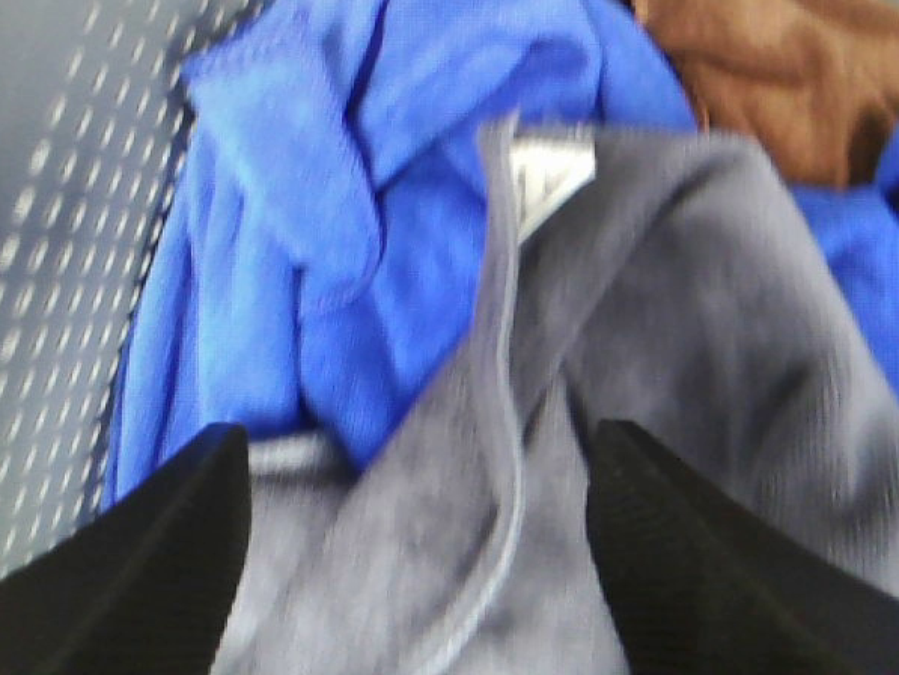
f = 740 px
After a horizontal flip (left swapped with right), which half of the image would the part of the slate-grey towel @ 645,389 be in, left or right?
left
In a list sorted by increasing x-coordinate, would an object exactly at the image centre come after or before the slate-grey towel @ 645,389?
before
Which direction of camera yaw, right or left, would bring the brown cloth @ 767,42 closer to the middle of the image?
right
